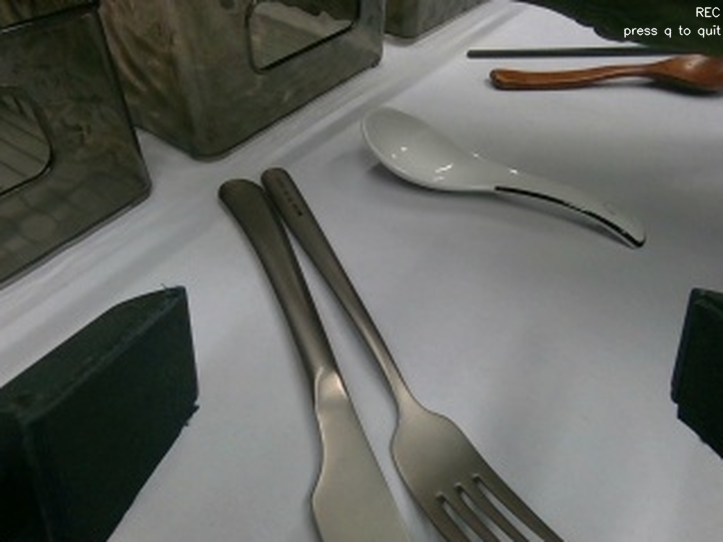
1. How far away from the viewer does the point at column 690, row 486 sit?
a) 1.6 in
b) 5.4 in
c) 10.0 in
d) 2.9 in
b
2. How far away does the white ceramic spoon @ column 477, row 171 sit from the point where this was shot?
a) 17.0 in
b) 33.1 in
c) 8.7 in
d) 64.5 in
c
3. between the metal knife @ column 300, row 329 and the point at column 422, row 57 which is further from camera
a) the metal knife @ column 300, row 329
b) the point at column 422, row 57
b
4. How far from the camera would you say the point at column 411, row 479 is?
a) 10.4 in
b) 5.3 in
b
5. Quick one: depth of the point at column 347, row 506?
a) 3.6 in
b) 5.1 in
b
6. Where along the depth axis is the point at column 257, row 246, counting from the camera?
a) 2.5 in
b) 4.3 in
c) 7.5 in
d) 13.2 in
c
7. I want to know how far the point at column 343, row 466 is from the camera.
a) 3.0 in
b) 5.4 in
b
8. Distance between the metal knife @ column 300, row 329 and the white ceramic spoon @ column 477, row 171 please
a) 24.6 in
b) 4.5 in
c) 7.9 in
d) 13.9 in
b
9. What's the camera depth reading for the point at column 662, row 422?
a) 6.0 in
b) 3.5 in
a
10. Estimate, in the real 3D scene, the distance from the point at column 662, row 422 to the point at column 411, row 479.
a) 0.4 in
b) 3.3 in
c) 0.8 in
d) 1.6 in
b
